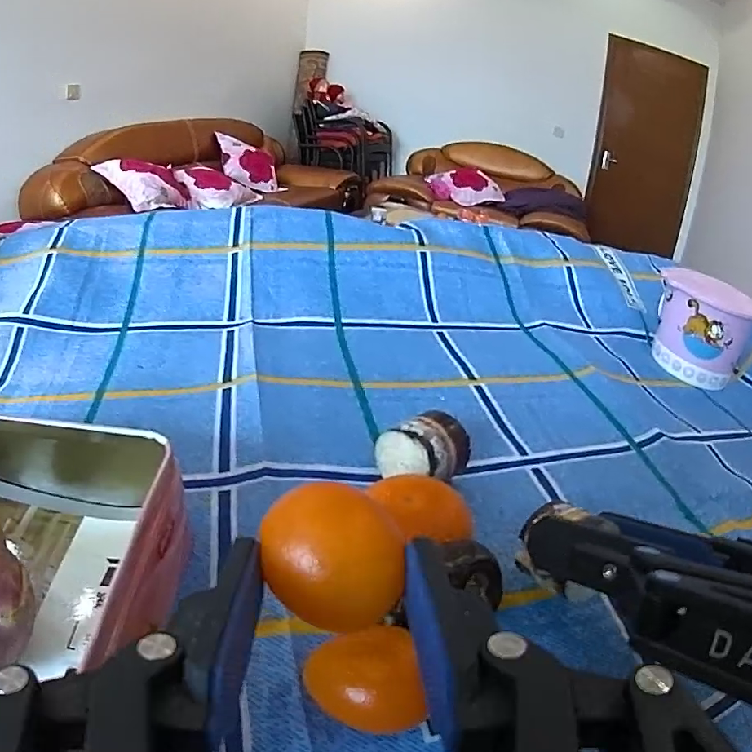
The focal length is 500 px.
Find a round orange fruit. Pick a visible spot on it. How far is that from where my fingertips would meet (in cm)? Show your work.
Where the fingertips would meet: pixel (331, 556), depth ≈ 13.1 cm
Round orange fruit: pixel (330, 546), depth ≈ 11.0 cm
Ahead = object depth − fingertip depth = 11.0 − 13.1 = -2.1 cm
Right of the fingertips ≈ 0.0 cm
Down from the fingertips ≈ -0.8 cm
Distance = √(ahead² + right² + down²) = √((-2.1)² + 0.0² + (-0.8)²) = 2.2 cm
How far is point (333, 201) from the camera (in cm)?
300.3
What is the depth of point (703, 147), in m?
2.743
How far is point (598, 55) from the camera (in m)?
2.739
